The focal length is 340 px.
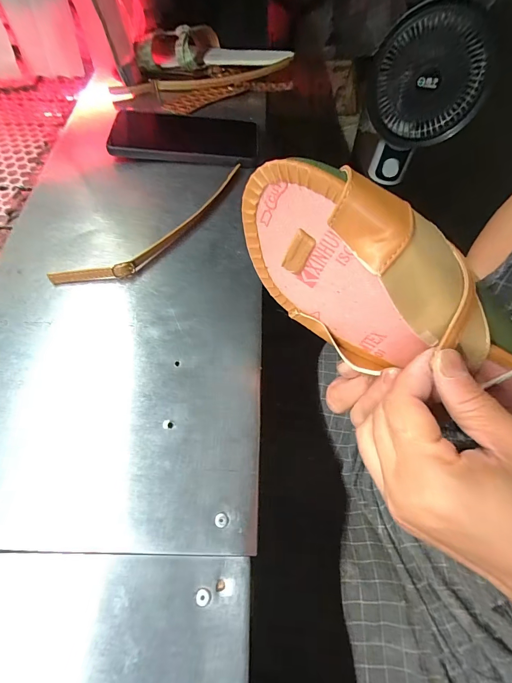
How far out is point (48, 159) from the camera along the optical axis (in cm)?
42.4

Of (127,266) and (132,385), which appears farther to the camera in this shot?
(127,266)

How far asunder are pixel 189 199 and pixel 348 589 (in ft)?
1.283

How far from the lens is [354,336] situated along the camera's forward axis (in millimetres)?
212

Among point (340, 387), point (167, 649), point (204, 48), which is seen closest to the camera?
point (167, 649)

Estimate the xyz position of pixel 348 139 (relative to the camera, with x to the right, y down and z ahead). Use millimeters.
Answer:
(362, -791, 1319)

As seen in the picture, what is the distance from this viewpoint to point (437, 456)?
0.138 metres

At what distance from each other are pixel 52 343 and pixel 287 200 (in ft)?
0.683

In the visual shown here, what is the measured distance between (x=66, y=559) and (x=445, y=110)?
3.132 feet

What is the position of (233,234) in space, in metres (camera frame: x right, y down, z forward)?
(-0.022, -0.104, 0.326)

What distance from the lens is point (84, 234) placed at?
0.315 meters

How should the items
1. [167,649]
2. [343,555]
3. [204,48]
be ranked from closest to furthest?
[167,649], [343,555], [204,48]

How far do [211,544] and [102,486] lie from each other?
0.254 feet

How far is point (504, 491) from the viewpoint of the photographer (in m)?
0.131

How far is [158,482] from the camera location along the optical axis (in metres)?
0.214

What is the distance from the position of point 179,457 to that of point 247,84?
0.477 meters

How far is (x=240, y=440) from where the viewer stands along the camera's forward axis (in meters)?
0.231

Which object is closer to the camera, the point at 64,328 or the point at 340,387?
the point at 340,387

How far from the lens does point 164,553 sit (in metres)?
0.197

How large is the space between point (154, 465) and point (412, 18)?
2.769 feet

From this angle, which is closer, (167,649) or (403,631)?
(167,649)

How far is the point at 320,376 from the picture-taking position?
14.32 inches

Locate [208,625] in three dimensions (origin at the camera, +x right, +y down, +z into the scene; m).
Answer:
(-0.026, 0.154, 0.183)
